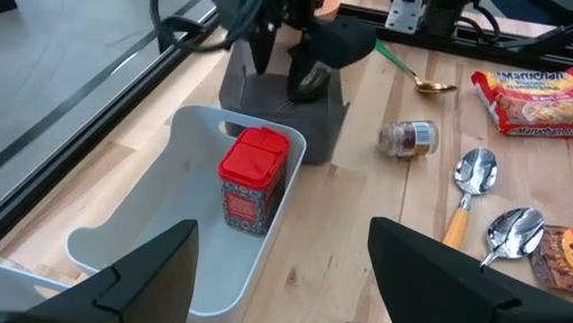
The actual length of the red-lidded box is close to 9.8 cm.
From the camera's viewpoint, the closer of the red-lidded box and the white bin at (174, 194) is the red-lidded box.
The direct distance between the white bin at (174, 194) and the red-lidded box at (253, 166) works out to 12.3 cm.
